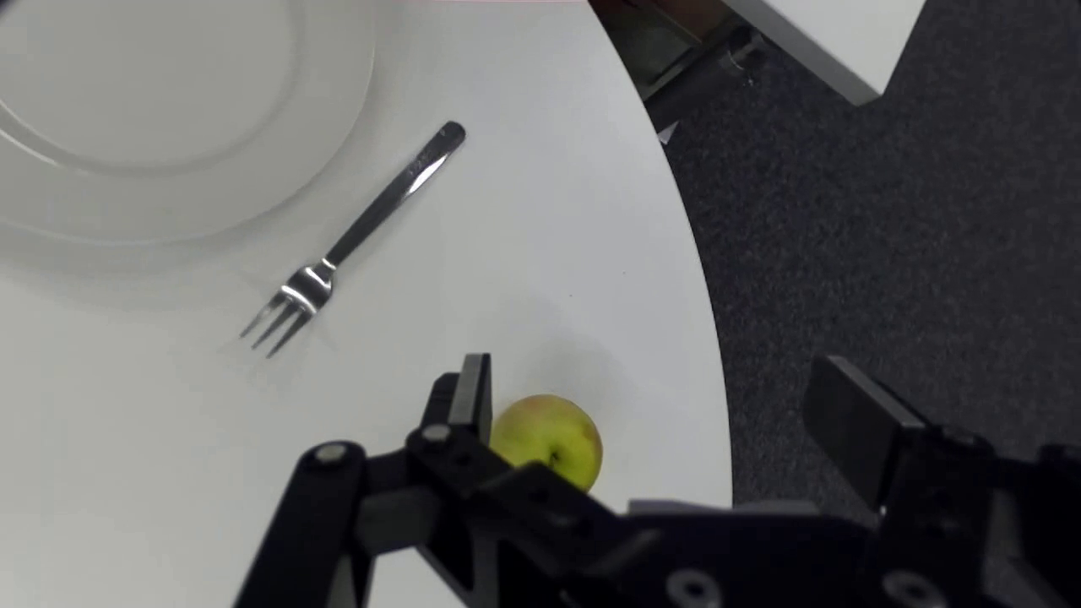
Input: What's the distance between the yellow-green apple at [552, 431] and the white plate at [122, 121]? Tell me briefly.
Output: It comes to 29.5 cm.
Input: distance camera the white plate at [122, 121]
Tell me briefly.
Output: Approximately 31.9 cm.
